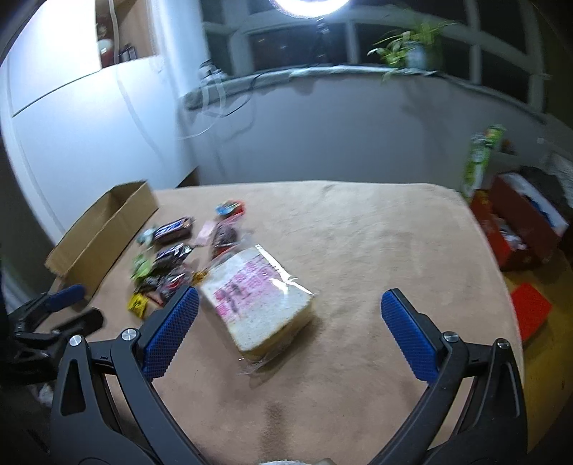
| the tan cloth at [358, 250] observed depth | 25.9 centimetres |
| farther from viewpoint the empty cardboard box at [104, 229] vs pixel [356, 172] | pixel [356, 172] |
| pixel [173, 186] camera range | 75.9 centimetres |
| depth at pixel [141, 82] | 49.5 centimetres |
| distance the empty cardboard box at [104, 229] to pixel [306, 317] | 33.5 centimetres |
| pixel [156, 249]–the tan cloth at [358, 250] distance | 30.1 centimetres |
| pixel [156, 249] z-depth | 30.9 centimetres |
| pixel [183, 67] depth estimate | 65.7 centimetres |
